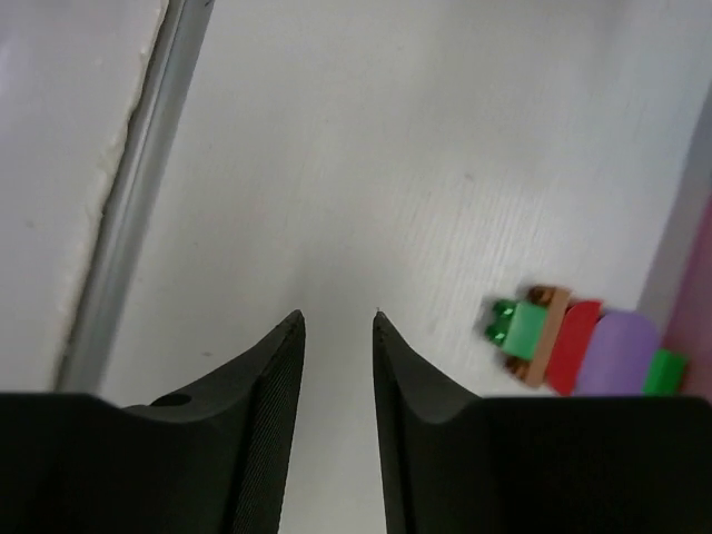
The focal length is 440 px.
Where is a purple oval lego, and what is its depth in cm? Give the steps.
Location: (624, 344)
Edges: (589, 347), (647, 369)
Span in the image = √((647 - 589)² + (369 - 347)²) = 62 px
Actual span ≈ 3.7 cm
Distance = focal length × actual span / span in the image = 440 × 3.7 / 62 = 26.3 cm
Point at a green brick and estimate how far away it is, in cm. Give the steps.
Location: (665, 369)
Edges: (649, 369), (681, 379)
Span in the image = √((681 - 649)² + (379 - 369)²) = 34 px
Actual span ≈ 1.9 cm
Distance = focal length × actual span / span in the image = 440 × 1.9 / 34 = 24.6 cm
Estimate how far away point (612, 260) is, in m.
0.288
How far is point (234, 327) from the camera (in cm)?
30.0
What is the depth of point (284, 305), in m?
0.298
